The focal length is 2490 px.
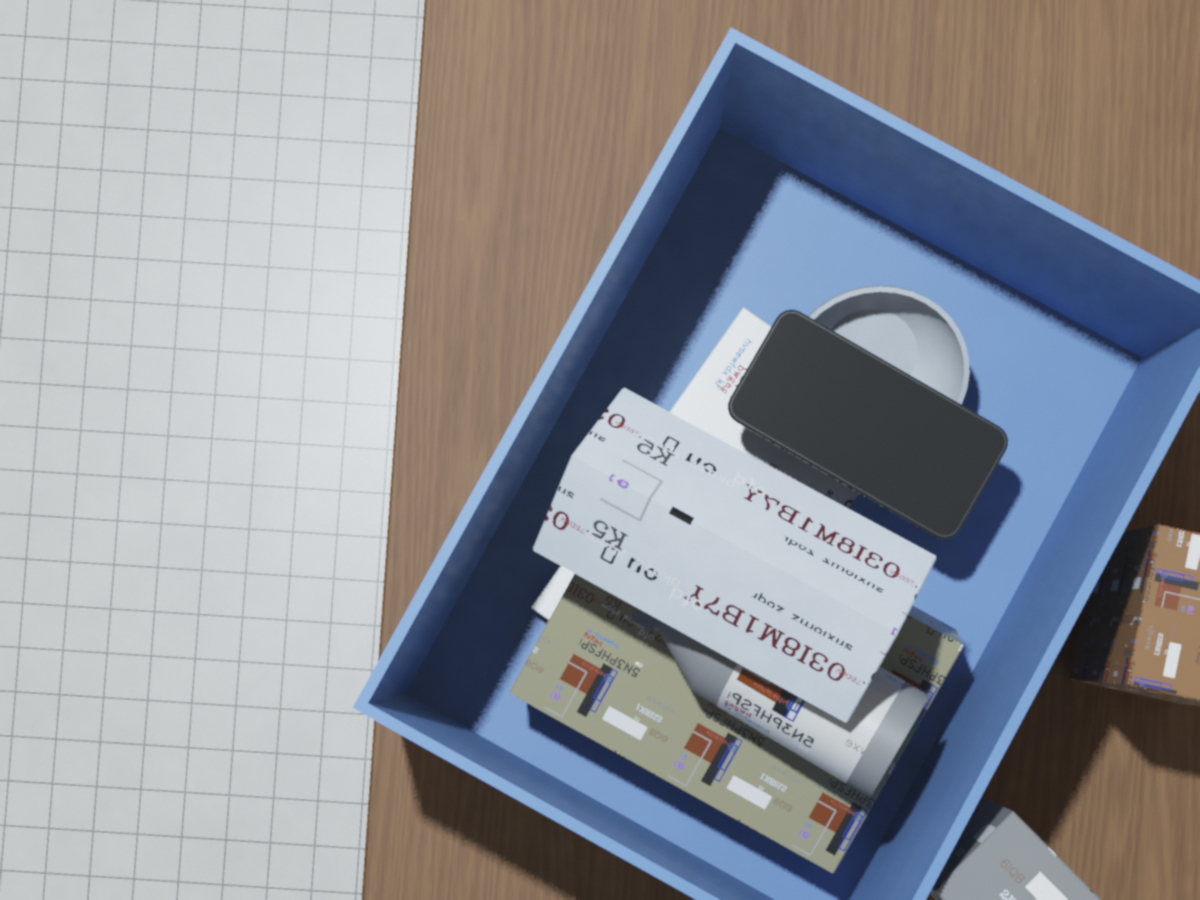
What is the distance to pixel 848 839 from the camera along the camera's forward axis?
4.578 ft

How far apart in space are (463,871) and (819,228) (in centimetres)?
43.9

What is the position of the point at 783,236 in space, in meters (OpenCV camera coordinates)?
(0.110, -0.128, 1.498)

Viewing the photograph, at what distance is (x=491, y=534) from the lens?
4.822ft

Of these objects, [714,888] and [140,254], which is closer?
[714,888]

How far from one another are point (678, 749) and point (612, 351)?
24.9 centimetres

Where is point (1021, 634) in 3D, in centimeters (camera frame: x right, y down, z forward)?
(23.2, 10.2, 137.0)

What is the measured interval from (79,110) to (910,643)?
121.6 cm

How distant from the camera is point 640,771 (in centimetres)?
147.5

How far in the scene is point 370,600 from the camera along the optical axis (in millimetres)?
2279

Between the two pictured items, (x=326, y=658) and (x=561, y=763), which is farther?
(x=326, y=658)

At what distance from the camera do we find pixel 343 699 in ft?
7.45

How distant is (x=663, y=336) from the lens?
1494 mm

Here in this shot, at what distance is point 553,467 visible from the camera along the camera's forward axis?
4.885ft

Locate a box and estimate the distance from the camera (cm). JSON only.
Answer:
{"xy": [733, 553], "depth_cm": 126.7}

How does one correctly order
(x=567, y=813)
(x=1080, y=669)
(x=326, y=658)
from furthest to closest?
(x=326, y=658) → (x=1080, y=669) → (x=567, y=813)

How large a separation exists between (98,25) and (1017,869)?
1.39 m

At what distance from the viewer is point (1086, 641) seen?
1.45 m
